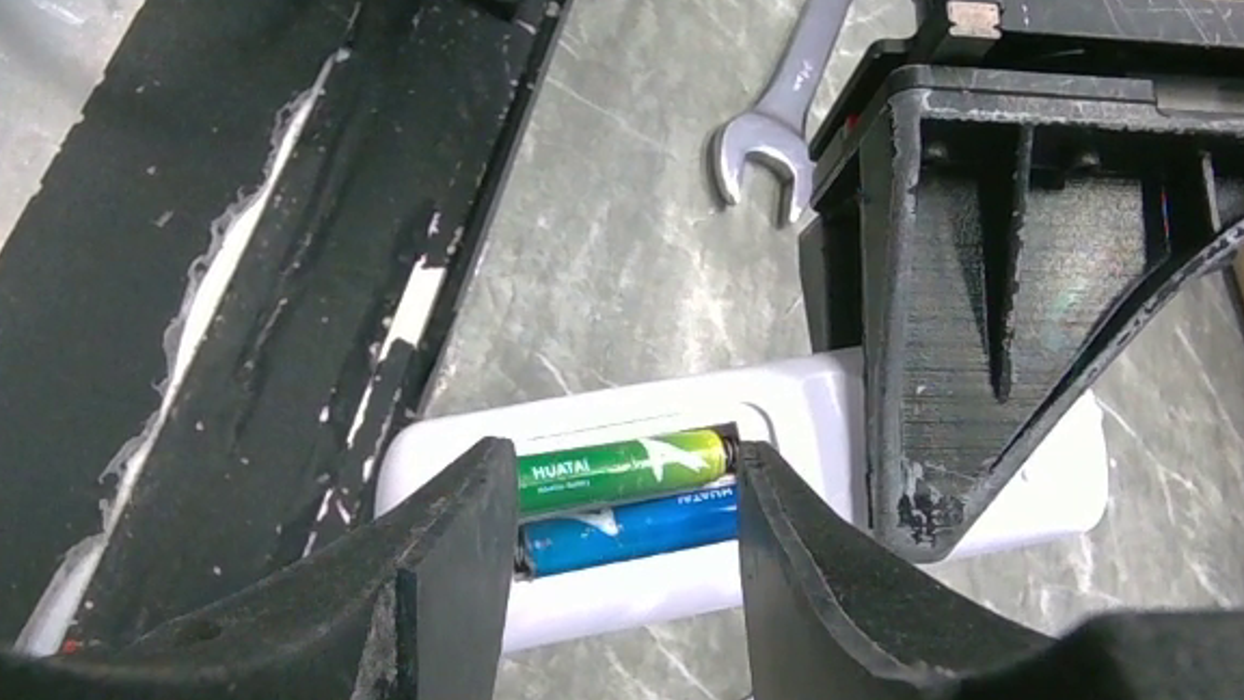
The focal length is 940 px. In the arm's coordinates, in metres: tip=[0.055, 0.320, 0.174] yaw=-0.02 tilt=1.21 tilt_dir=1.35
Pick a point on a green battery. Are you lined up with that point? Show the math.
Green battery: pixel (599, 476)
Going straight down, the gripper lands at: (581, 475)
Error right in the picture ~ 0.003 m
Error up in the picture ~ 0.000 m
Picture right, in the arm's axes = (cos(yaw), sin(yaw)) = (cos(-0.02), sin(-0.02)) = (1.000, -0.020)
Picture up, in the arm's axes = (-sin(yaw), cos(yaw)) = (0.020, 1.000)
Move = error right * picture right + error up * picture up = 0.003 * (1.000, -0.020) + 0.000 * (0.020, 1.000) = (0.003, 0.000) m
New position = tip + move = (0.055, 0.320) + (0.003, 0.000) = (0.058, 0.320) m
Length of the move = sqrt(0.003**2 + 0.000**2) = 0.003 m
Lined up (within 0.02 m)? 0.003 < 0.02, so yes
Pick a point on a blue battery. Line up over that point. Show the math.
Blue battery: pixel (618, 532)
Going straight down, the gripper lands at: (581, 475)
Error right in the picture ~ 0.007 m
Error up in the picture ~ -0.010 m
Picture right, in the arm's axes = (cos(yaw), sin(yaw)) = (cos(-0.02), sin(-0.02)) = (1.000, -0.020)
Picture up, in the arm's axes = (-sin(yaw), cos(yaw)) = (0.020, 1.000)
Move = error right * picture right + error up * picture up = 0.007 * (1.000, -0.020) + (-0.010) * (0.020, 1.000) = (0.007, -0.010) m
New position = tip + move = (0.055, 0.320) + (0.007, -0.010) = (0.062, 0.310) m
Length of the move = sqrt(0.007**2 + (-0.010)**2) = 0.012 m
Lined up already (within 0.02 m)? 0.012 < 0.02, so yes
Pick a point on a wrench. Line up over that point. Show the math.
Wrench: pixel (765, 132)
Going straight down, the gripper lands at: (581, 475)
Error right in the picture ~ 0.136 m
Error up in the picture ~ 0.171 m
Picture right, in the arm's axes = (cos(yaw), sin(yaw)) = (cos(-0.02), sin(-0.02)) = (1.000, -0.020)
Picture up, in the arm's axes = (-sin(yaw), cos(yaw)) = (0.020, 1.000)
Move = error right * picture right + error up * picture up = 0.136 * (1.000, -0.020) + 0.171 * (0.020, 1.000) = (0.139, 0.168) m
New position = tip + move = (0.055, 0.320) + (0.139, 0.168) = (0.194, 0.488) m
Length of the move = sqrt(0.139**2 + 0.168**2) = 0.218 m
Lined up already (within 0.02 m)? 0.218 >= 0.02, so no
